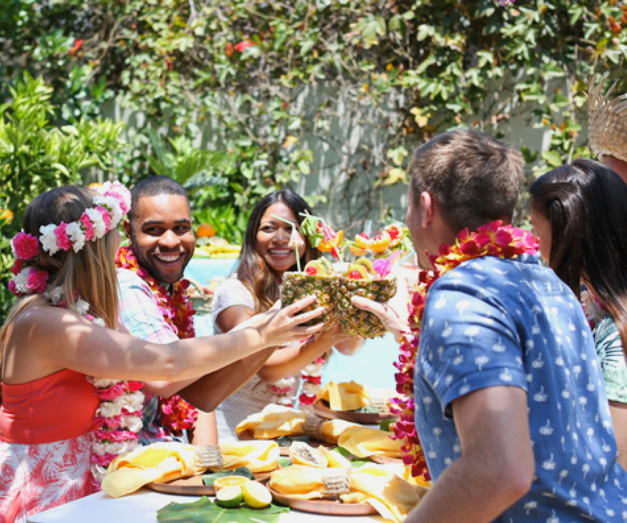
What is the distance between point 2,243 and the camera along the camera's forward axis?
5660 millimetres

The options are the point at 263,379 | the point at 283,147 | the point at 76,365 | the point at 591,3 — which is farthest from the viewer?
the point at 283,147

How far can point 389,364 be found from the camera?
4.70 meters

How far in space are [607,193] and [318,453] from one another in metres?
1.13

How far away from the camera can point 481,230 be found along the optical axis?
1453mm

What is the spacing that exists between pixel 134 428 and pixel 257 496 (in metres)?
0.72

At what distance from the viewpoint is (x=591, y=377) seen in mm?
1418

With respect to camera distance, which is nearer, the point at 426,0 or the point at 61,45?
the point at 426,0

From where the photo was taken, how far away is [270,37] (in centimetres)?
668

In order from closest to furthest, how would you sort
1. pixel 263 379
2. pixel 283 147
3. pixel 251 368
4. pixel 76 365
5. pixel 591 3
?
pixel 76 365, pixel 251 368, pixel 263 379, pixel 591 3, pixel 283 147

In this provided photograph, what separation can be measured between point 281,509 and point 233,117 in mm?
5282

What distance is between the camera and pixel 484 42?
5945mm

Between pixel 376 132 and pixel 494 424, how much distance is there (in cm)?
548

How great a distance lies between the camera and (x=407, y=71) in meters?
6.00

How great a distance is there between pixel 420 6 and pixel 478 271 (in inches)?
199

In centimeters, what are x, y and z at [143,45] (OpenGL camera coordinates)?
(-161, 204, -714)

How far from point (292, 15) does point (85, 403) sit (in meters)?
4.80

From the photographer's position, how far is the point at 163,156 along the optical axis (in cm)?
672

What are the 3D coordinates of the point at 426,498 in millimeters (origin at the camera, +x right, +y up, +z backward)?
(185, -388, -1238)

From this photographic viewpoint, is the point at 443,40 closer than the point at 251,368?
No

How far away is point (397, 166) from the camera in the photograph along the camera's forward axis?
6324mm

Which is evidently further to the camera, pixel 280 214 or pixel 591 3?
pixel 591 3

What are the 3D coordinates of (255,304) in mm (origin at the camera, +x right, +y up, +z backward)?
(-261, -196, -3436)
